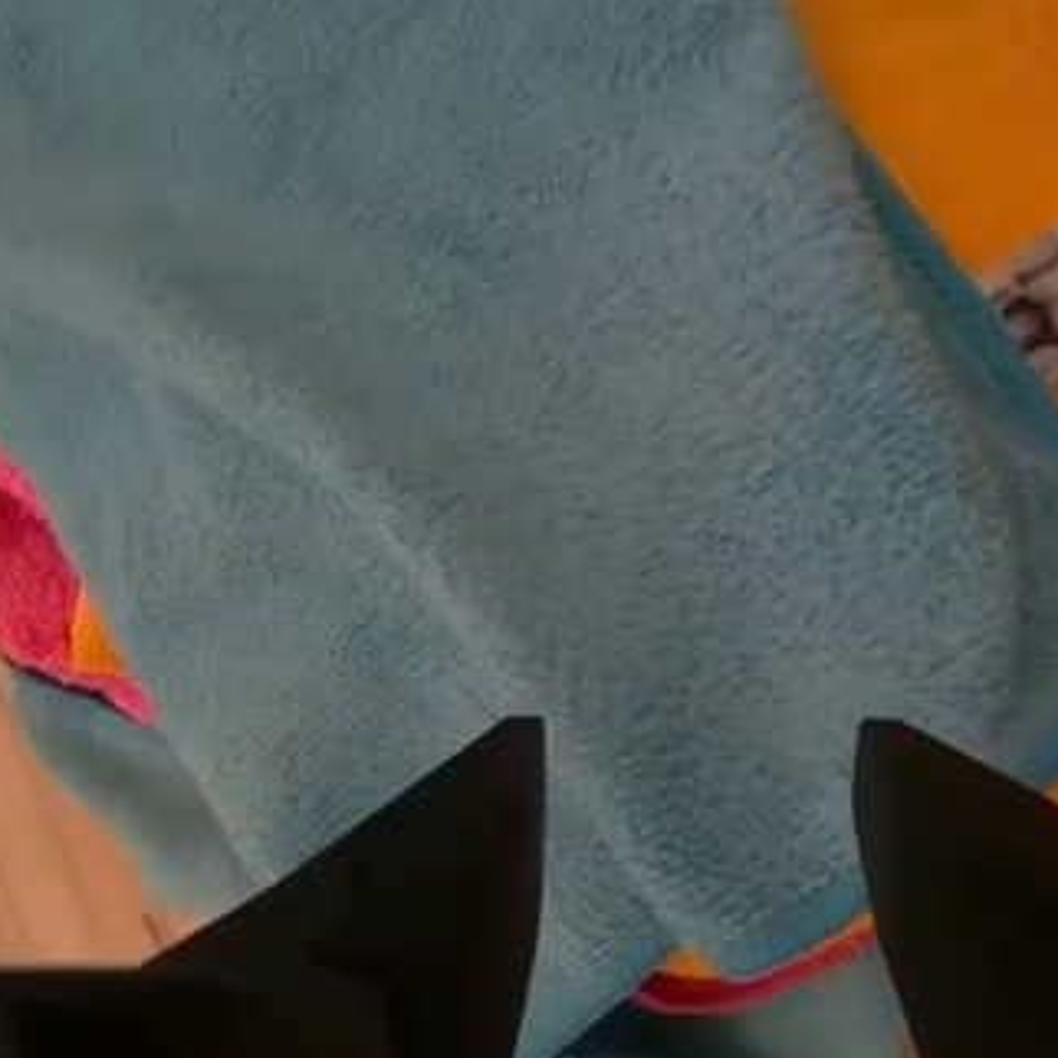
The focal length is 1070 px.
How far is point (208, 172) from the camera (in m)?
0.182
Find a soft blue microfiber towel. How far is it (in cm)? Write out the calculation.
Location: (464, 366)
Endpoints: (102, 605), (822, 104)
Size in pixels = sqrt((822 - 102)^2 + (605 - 104)^2) = 877 px
Real size: about 14.3 cm
Depth = focal length * real size / size in pixels = 1070 * 14.3 / 877 = 17.4 cm
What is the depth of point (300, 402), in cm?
15.8
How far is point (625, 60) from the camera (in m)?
0.160
